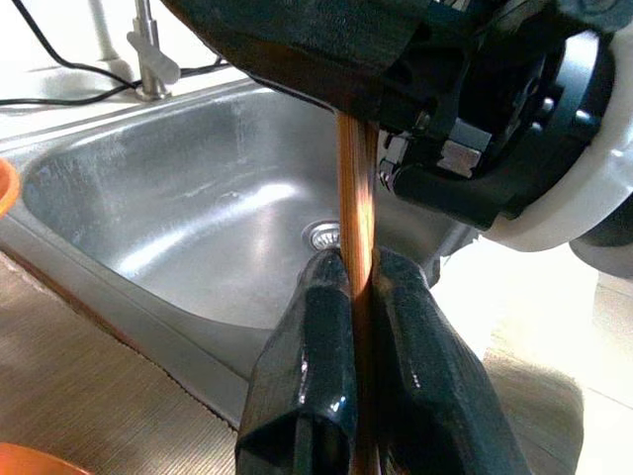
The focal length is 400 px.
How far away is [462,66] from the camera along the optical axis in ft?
0.254

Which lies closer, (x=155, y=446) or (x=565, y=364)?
(x=155, y=446)

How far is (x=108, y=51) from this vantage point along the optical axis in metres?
0.491

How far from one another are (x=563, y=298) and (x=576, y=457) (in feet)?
0.333

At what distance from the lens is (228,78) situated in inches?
23.00

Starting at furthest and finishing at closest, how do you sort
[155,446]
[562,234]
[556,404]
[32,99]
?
[32,99] → [556,404] → [155,446] → [562,234]

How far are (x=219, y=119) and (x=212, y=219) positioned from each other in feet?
0.461

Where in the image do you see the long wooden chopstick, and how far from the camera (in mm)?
(355, 208), 96 mm

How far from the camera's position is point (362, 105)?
81mm

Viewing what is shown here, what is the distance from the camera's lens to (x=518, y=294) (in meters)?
0.245

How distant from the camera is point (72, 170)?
38.9 centimetres

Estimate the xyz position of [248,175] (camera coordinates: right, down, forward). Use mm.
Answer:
(-114, -100, 628)

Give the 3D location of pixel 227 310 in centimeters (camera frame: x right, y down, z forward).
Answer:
(-10.9, 8.3, 47.1)

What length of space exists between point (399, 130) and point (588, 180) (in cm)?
4.4

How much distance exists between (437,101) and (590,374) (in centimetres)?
19.9

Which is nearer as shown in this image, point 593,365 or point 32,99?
point 593,365

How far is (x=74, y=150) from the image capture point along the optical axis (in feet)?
1.273

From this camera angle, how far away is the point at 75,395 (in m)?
0.177
